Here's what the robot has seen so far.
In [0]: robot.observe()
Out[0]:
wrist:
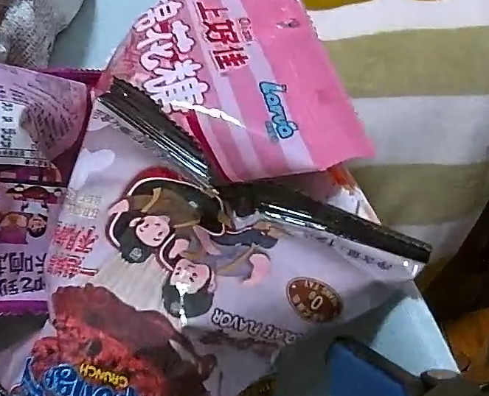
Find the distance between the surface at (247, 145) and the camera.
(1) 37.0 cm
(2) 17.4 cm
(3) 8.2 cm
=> 2
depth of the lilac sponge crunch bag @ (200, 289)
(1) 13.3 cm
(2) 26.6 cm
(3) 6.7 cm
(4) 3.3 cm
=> 1
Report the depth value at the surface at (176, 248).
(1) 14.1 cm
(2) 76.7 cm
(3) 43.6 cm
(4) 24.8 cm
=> 1
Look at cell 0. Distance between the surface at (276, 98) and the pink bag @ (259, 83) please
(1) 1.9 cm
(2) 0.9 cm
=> 2
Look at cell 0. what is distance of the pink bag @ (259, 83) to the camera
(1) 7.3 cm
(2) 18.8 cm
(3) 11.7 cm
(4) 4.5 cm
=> 2
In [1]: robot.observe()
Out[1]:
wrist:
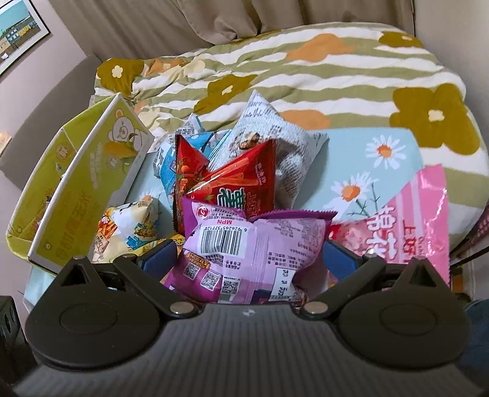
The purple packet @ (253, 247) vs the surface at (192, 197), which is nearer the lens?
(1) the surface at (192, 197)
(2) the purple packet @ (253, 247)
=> 2
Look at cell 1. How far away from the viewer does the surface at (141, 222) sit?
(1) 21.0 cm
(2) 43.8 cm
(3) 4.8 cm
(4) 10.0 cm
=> 1
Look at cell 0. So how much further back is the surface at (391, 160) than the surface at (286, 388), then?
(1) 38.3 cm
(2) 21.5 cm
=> 1
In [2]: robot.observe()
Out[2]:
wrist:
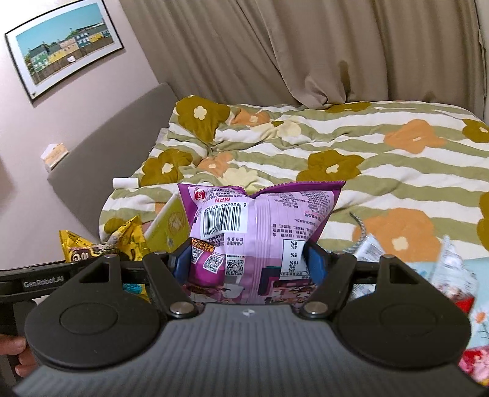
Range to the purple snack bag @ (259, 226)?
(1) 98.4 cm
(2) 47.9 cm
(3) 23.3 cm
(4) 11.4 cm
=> 4
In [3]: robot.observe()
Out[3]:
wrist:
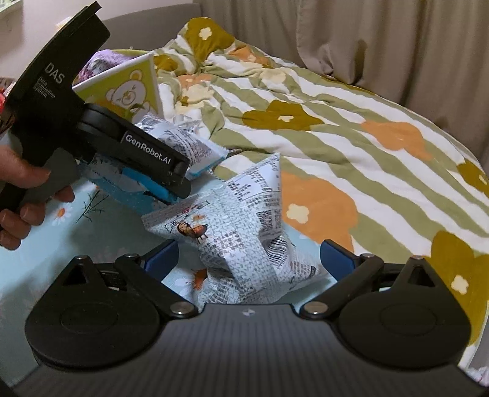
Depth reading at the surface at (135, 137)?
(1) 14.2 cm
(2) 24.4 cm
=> 1
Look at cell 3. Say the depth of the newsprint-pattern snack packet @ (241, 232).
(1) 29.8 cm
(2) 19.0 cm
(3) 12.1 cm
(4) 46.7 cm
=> 3
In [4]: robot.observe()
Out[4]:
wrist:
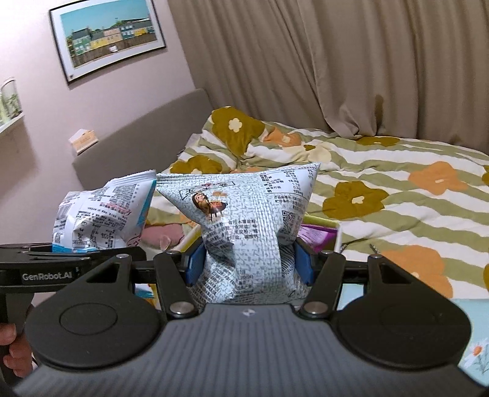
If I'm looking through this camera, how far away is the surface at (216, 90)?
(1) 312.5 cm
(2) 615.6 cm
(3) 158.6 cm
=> 3
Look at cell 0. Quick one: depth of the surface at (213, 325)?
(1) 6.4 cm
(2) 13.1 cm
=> 2
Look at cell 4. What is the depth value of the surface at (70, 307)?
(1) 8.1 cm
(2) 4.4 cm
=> 2
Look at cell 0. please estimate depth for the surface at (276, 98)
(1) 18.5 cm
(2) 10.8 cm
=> 1
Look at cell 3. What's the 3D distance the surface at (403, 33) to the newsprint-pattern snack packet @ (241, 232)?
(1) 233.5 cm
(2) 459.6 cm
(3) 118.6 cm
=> 3
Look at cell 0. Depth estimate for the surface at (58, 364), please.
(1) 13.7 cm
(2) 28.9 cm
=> 1
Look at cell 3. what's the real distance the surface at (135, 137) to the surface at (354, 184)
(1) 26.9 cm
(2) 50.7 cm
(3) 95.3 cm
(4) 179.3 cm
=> 2
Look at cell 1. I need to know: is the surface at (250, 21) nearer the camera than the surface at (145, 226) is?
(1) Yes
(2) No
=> 2
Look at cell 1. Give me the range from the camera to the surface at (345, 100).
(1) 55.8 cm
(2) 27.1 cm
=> 1
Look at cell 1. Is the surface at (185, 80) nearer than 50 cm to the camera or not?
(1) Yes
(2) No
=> 2
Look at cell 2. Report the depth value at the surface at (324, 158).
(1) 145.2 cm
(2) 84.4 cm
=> 2
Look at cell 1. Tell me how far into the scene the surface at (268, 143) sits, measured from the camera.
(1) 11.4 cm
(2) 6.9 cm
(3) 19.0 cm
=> 3
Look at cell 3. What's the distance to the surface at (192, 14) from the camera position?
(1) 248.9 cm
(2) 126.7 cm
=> 2
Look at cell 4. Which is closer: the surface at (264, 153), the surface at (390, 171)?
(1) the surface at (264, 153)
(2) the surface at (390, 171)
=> 2
